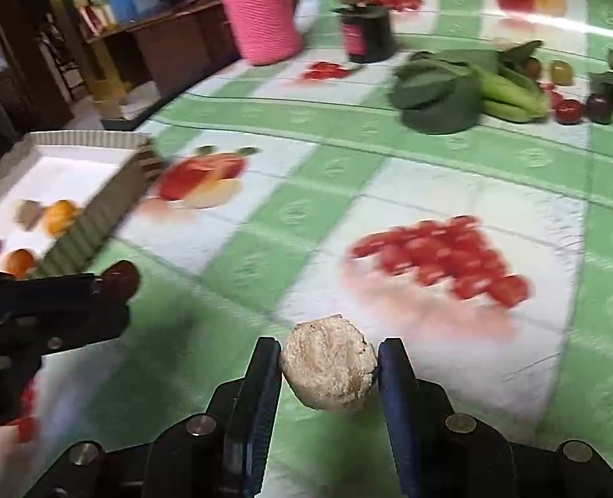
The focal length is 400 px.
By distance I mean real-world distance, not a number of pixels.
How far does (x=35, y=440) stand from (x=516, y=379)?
0.249 m

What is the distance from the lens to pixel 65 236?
240 millimetres

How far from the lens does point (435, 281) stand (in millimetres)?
186

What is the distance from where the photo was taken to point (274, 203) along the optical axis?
257 millimetres

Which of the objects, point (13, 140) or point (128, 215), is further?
point (13, 140)

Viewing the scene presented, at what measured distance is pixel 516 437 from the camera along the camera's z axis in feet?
0.414

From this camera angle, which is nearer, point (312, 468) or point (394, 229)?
point (312, 468)

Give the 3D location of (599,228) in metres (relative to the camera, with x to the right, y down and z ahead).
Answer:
(0.162, -0.011, 0.179)

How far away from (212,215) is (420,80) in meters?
0.198

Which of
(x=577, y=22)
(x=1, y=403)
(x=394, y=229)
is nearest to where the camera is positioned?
(x=1, y=403)

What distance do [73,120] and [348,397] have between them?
394.8 centimetres

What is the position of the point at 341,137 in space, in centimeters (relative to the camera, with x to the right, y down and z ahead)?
(2.6, -8.5, 29.5)

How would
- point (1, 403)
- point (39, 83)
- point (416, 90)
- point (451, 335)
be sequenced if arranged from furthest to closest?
1. point (39, 83)
2. point (416, 90)
3. point (451, 335)
4. point (1, 403)

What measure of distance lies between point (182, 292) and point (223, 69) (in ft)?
1.229

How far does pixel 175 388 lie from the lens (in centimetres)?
17.9

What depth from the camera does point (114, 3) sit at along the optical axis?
137.7 cm

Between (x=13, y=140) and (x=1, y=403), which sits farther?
(x=13, y=140)

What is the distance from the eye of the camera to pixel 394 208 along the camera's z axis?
227mm

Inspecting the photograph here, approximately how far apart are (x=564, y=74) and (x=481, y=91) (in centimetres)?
11.7

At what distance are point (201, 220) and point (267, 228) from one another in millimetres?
54

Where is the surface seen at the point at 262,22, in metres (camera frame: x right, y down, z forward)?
(-0.055, -0.265, 0.413)

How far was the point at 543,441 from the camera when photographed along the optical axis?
0.398 ft

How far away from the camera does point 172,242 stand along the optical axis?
25.6cm
